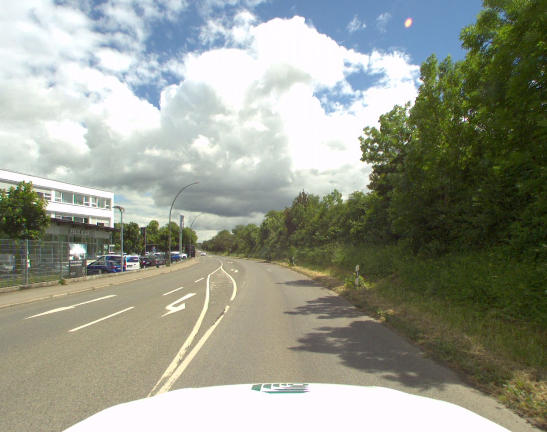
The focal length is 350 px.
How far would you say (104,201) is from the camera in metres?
54.5

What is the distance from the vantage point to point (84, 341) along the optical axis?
19.8 ft

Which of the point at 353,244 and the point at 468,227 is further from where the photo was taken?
the point at 353,244

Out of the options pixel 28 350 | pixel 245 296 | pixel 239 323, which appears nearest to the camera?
pixel 28 350

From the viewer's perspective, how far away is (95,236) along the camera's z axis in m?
49.8

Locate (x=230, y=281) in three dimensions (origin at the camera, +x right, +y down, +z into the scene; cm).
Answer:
(-227, 351, 1857)

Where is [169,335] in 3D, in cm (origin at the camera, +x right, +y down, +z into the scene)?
(-192, 220, 633)

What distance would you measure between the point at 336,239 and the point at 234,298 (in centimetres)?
1785

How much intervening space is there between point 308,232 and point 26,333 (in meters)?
36.3

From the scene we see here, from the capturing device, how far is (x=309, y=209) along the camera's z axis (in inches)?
1753

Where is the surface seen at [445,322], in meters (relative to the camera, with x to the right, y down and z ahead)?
(3.35, 2.05, 6.64)

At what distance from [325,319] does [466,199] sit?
5.11 m

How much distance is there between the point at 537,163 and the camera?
724cm

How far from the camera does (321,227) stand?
3621 centimetres

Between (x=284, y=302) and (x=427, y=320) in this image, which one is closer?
(x=427, y=320)

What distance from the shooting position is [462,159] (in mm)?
11453

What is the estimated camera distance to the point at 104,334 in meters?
6.55

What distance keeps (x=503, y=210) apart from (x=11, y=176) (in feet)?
161

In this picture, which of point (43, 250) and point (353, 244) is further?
point (353, 244)

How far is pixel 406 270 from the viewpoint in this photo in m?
11.2

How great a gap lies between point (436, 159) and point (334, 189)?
91.0ft

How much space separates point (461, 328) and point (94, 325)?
7.32 meters

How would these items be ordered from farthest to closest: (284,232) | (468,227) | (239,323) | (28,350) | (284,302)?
(284,232)
(284,302)
(468,227)
(239,323)
(28,350)
